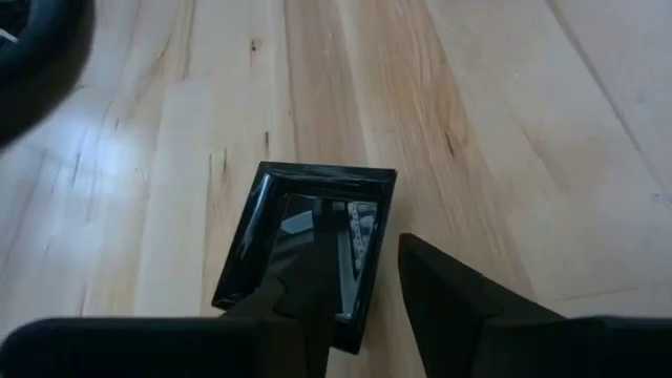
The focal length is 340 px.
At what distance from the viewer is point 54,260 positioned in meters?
0.212

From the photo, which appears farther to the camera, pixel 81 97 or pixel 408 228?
pixel 81 97

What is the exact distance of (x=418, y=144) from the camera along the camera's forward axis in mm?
140

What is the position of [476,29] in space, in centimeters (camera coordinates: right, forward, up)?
(6.1, 15.0, 7.2)

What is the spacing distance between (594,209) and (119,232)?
22.8 centimetres

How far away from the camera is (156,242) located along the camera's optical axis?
181 mm

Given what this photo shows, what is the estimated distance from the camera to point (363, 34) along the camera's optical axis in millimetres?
178

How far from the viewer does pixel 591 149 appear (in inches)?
4.45

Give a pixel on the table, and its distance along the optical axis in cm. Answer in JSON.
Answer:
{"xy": [504, 126], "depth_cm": 12.8}

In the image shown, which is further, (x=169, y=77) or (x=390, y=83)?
(x=169, y=77)

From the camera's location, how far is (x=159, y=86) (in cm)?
24.1

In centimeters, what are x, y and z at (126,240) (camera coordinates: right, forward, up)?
(-12.0, 19.1, -2.7)

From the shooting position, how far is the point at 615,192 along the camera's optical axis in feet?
0.346

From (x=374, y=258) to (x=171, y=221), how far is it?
121 millimetres

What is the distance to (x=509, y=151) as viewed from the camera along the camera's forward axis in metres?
0.124

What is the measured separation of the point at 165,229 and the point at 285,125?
8.5cm

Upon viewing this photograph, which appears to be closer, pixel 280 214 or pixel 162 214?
pixel 280 214

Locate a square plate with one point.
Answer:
(306,247)

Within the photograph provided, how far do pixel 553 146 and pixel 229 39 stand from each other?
8.04 inches
